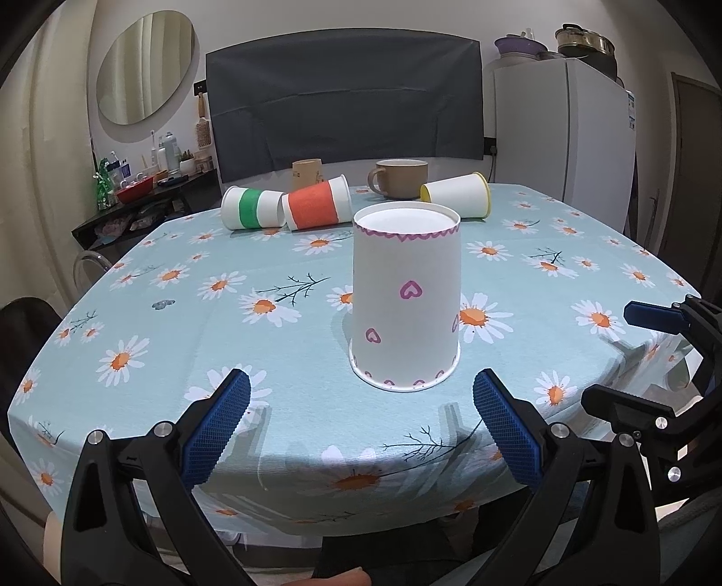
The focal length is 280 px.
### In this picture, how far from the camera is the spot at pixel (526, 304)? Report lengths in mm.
211 mm.

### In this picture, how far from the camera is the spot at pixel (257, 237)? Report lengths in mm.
377 mm.

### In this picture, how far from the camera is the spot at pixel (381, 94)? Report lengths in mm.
901 mm.

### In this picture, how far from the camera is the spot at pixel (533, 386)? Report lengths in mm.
142 mm.

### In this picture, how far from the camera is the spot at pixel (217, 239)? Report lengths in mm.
393 mm.

